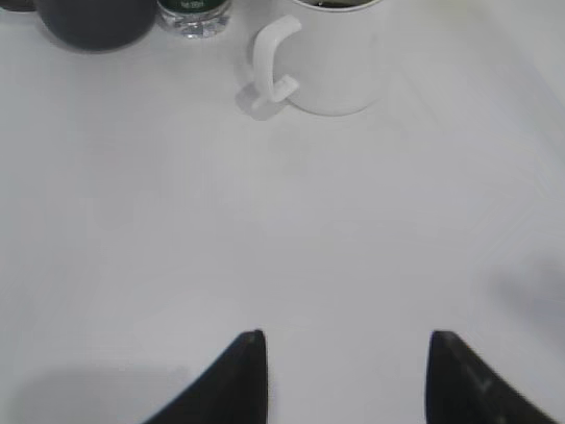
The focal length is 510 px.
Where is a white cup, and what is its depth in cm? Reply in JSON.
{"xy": [325, 54], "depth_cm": 33.8}
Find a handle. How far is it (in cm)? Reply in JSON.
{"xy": [269, 39], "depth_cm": 32.0}
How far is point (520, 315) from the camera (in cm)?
30.1
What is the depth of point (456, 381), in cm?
10.5
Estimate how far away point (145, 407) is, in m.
0.27
